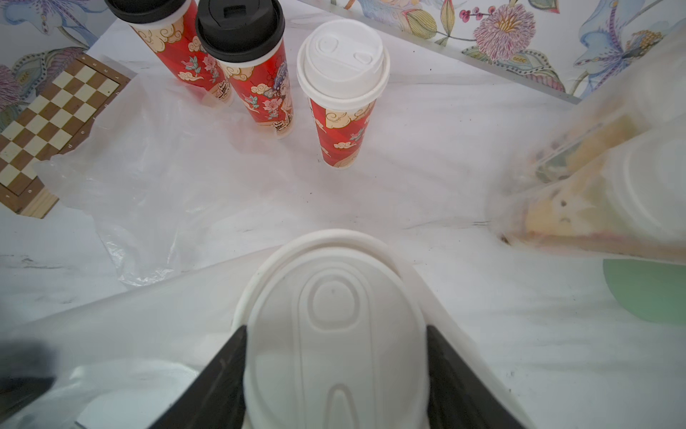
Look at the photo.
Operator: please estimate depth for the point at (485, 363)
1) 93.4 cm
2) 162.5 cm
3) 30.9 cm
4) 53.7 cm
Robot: 3
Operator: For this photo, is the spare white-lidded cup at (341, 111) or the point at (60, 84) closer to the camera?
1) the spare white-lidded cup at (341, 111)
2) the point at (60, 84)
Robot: 1
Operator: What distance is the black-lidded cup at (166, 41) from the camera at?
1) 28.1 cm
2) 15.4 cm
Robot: 1
